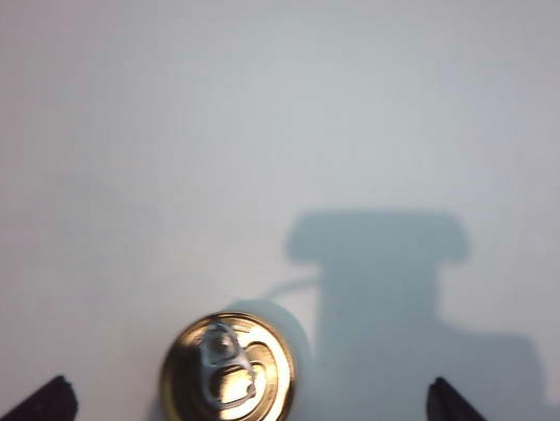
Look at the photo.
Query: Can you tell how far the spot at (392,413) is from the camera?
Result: approx. 212 millimetres
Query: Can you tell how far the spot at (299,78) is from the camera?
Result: approx. 259 millimetres
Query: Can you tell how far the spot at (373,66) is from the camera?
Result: approx. 257 millimetres
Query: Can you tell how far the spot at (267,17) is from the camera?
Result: approx. 271 millimetres
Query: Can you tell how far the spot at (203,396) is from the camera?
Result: approx. 186 millimetres
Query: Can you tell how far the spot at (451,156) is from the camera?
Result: approx. 239 millimetres
